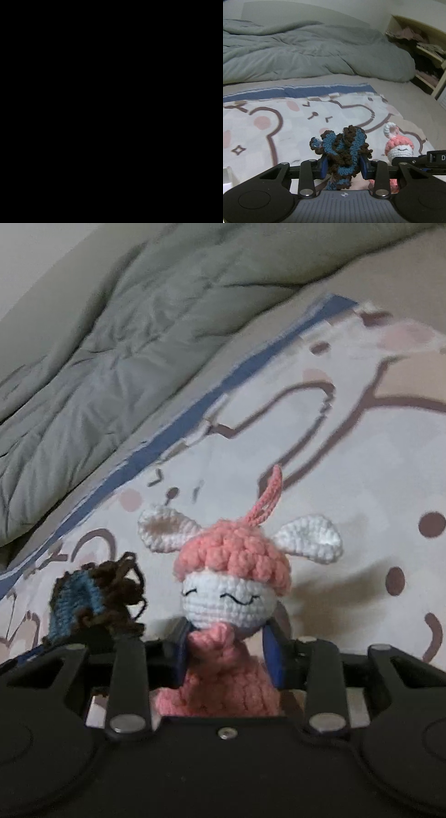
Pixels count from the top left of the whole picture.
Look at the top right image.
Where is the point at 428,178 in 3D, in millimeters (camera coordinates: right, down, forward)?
(60, 41, 56)

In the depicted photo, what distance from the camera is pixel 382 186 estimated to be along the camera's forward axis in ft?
0.20

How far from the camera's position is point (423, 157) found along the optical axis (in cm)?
12.1

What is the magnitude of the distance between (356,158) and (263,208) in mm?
98

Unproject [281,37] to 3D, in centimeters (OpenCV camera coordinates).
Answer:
(-31.2, -44.1, 61.5)

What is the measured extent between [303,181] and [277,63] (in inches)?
20.48

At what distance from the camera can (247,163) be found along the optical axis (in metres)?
0.19

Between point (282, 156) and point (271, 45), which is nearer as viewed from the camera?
point (282, 156)

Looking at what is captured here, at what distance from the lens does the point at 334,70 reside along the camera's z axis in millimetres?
630

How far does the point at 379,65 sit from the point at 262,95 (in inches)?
27.69

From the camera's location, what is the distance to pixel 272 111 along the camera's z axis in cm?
31.3

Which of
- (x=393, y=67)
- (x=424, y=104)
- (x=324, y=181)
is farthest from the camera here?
(x=393, y=67)

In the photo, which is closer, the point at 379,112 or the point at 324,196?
the point at 324,196

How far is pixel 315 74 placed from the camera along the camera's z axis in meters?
0.57

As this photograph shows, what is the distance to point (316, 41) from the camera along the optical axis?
633 millimetres

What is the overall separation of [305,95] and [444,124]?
81.7cm

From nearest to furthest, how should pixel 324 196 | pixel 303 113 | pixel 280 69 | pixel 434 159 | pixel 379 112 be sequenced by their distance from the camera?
pixel 324 196, pixel 434 159, pixel 303 113, pixel 379 112, pixel 280 69

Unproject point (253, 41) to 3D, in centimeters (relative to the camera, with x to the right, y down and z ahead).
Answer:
(-41.9, -37.4, 49.2)

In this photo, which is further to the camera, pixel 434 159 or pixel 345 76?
pixel 345 76

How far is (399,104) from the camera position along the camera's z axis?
585 millimetres

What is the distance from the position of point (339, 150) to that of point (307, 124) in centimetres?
20.7

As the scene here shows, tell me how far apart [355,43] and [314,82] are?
20.73 inches

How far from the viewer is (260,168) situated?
0.642ft
